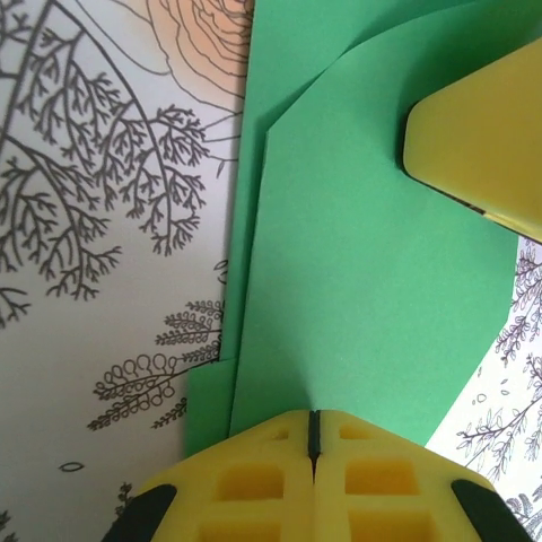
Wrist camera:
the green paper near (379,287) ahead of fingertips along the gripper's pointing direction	0.02 meters
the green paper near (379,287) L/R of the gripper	right
